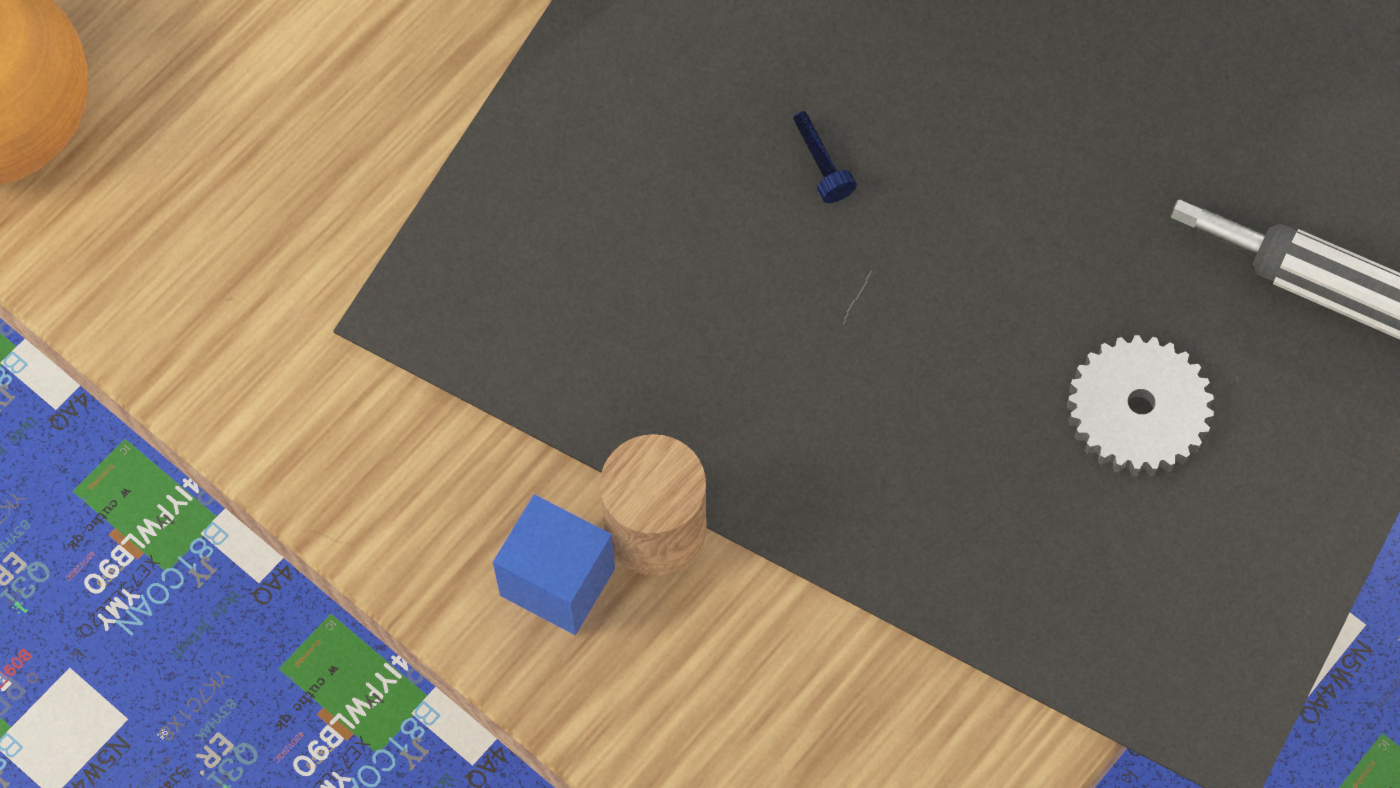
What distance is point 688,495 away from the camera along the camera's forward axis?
3.349 ft

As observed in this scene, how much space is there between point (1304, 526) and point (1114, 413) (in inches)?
3.15

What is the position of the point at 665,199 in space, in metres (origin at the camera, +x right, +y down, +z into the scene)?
(-0.013, -0.074, 1.116)

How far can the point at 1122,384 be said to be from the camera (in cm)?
107.7

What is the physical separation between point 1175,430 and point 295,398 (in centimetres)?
32.6

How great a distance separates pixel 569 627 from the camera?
1.046 meters

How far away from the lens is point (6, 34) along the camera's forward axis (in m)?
1.065

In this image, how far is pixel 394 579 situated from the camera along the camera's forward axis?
1.060 metres

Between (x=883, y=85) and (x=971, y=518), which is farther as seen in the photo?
(x=883, y=85)

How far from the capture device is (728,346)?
1092 millimetres

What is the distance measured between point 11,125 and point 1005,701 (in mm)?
418

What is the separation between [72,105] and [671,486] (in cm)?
27.2

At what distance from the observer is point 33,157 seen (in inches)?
42.73

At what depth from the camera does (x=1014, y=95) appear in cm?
113.2

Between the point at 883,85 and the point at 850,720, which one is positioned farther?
the point at 883,85

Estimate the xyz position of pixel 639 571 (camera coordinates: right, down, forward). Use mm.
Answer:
(-22, 64, 1056)
